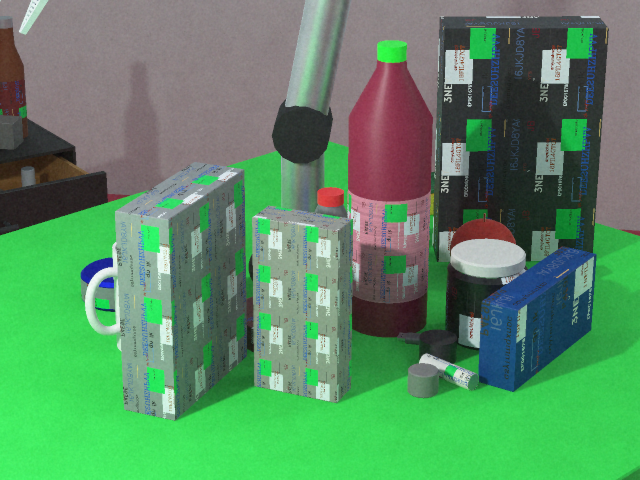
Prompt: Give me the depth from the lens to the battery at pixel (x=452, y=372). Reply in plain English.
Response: The distance between the lens and the battery at pixel (x=452, y=372) is 1.58 m.

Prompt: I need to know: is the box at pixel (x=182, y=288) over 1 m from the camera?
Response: Yep.

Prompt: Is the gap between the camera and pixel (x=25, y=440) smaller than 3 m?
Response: Yep.

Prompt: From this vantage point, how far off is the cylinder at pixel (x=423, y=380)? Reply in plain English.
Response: The range from the camera to the cylinder at pixel (x=423, y=380) is 1.56 m.

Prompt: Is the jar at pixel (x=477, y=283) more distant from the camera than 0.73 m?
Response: Yep.

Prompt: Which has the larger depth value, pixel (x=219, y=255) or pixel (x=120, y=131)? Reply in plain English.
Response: Of pixel (x=219, y=255) and pixel (x=120, y=131), the one sitting further away is pixel (x=120, y=131).

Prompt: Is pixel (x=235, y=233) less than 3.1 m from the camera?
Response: Yep.

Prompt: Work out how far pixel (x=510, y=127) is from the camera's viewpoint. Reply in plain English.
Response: Looking through the camera, pixel (x=510, y=127) is about 1.83 m away.

